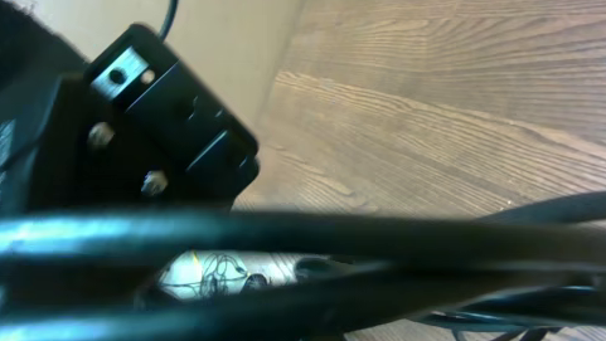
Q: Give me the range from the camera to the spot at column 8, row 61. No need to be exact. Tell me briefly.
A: It's roughly 129 mm from the lens.
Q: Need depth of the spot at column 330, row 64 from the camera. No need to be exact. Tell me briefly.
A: Approximately 824 mm.
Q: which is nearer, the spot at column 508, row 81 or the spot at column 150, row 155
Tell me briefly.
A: The spot at column 150, row 155 is nearer.
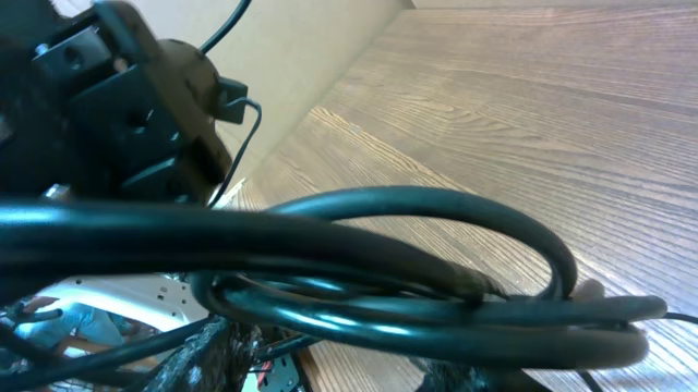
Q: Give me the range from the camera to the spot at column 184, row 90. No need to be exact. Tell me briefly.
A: It's roughly 121 mm from the lens.
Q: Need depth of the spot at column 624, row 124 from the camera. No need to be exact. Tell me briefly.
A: Approximately 443 mm.
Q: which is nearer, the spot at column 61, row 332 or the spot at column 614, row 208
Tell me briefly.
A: The spot at column 614, row 208 is nearer.
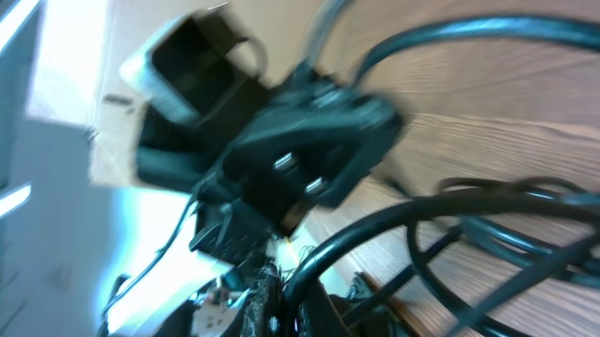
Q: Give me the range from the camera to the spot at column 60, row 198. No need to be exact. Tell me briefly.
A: It's roughly 3430 mm from the lens.
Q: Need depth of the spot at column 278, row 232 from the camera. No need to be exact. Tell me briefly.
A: Approximately 185 mm.
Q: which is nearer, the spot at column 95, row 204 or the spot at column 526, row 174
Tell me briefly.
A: The spot at column 526, row 174 is nearer.
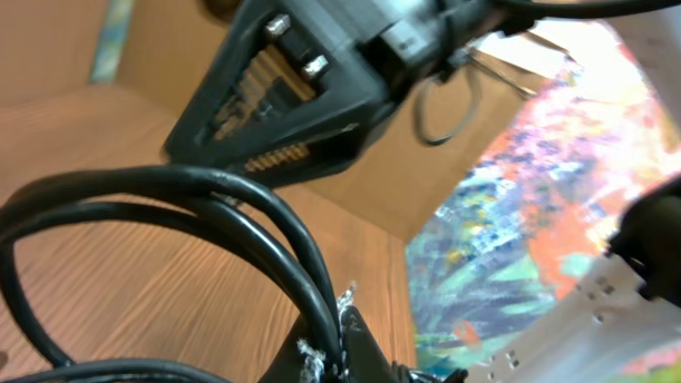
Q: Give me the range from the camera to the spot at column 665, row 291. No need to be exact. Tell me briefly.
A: It's roughly 244 mm from the lens.
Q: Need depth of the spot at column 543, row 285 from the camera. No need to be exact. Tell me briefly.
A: Approximately 953 mm.
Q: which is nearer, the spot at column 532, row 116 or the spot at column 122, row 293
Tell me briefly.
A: The spot at column 122, row 293 is nearer.
